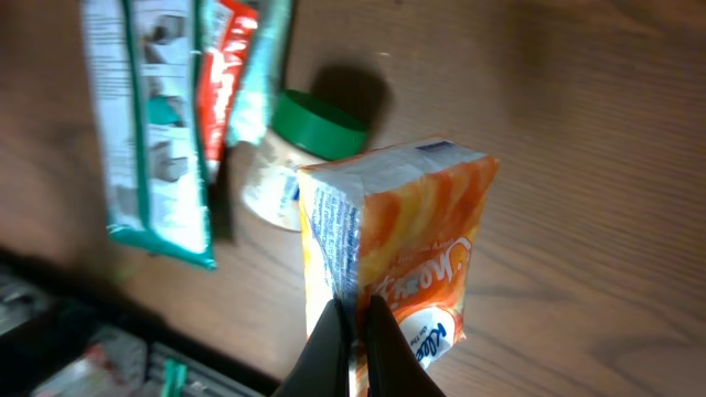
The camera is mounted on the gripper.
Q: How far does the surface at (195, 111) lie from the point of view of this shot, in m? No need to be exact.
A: 0.27 metres
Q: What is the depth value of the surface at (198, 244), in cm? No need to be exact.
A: 31 centimetres
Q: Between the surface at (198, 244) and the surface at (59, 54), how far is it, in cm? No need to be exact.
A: 23 centimetres
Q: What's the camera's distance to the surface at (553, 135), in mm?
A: 242 millimetres
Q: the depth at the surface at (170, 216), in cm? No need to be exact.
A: 31 centimetres
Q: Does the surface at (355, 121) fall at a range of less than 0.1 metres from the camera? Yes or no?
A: no
